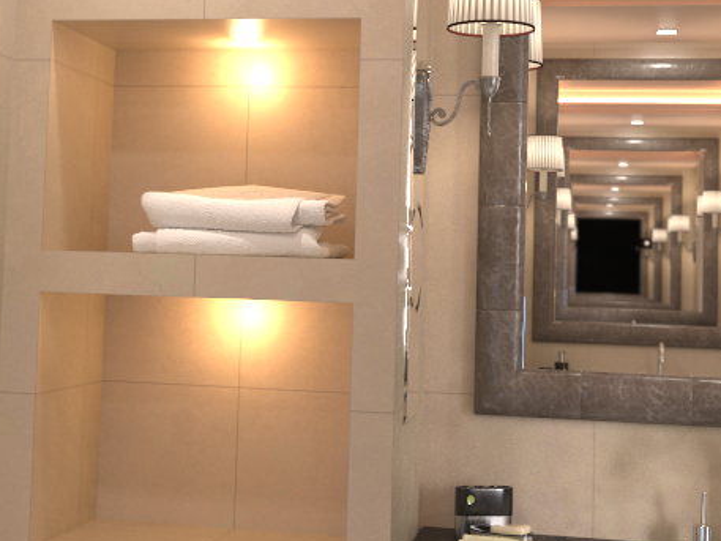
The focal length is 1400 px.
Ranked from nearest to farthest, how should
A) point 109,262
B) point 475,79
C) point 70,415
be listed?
point 109,262 < point 70,415 < point 475,79

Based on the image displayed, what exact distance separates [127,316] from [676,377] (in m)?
1.15

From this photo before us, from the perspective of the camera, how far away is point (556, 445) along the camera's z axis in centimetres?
299

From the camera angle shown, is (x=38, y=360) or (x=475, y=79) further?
(x=475, y=79)

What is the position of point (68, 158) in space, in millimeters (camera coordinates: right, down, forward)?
(-584, -223, 2764)

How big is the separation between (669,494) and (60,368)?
4.16ft

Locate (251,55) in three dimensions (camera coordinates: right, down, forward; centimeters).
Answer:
(-23, -46, 297)

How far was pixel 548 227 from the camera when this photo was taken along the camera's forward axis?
9.75 feet

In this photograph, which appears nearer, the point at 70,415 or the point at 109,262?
the point at 109,262

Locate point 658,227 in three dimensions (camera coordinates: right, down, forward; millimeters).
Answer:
(615, -90, 2939)

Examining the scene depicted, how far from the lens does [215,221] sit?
2.64 m

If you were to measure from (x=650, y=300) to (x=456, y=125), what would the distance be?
1.79 feet

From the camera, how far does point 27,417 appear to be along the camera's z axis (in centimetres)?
265

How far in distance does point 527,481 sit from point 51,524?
99 cm

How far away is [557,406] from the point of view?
2.95m

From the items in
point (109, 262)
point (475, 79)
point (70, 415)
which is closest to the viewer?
point (109, 262)

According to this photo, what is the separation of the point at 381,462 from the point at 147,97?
0.99 metres

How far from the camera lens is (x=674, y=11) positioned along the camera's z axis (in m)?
2.93

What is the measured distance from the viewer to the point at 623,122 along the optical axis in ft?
9.68

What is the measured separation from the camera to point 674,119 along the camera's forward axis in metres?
2.93

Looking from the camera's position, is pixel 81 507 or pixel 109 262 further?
pixel 81 507

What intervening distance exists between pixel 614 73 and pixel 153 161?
1.00 meters

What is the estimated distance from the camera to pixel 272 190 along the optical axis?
2.76 meters
